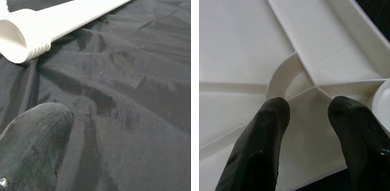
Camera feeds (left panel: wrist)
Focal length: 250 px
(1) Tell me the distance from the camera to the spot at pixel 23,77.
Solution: From where the picture was taken, the spot at pixel 23,77 is about 25.8 cm away.
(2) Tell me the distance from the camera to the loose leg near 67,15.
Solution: From where the picture was taken, the loose leg near 67,15 is about 31.3 cm away.
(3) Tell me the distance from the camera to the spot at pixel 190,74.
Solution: From where the picture was taken, the spot at pixel 190,74 is about 26.0 cm away.
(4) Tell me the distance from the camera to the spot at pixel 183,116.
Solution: From where the picture was taken, the spot at pixel 183,116 is about 20.9 cm away.
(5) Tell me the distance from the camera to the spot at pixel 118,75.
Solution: From where the picture was taken, the spot at pixel 118,75 is about 26.0 cm away.
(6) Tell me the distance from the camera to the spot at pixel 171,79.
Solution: From where the picture was taken, the spot at pixel 171,79 is about 25.4 cm away.
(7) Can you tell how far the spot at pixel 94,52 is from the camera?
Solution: Along the camera's viewing axis, the spot at pixel 94,52 is 29.8 cm out.
